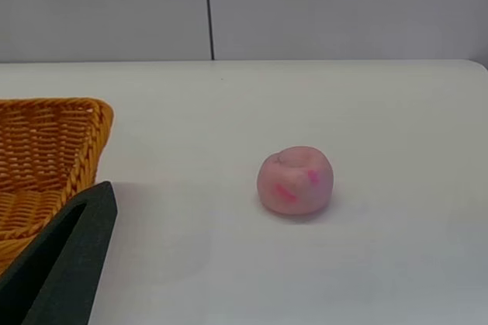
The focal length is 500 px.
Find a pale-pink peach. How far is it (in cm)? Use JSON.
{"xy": [294, 173], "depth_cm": 39.3}
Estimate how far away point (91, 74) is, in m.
0.653
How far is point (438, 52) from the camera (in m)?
0.659
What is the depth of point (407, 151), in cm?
49.3
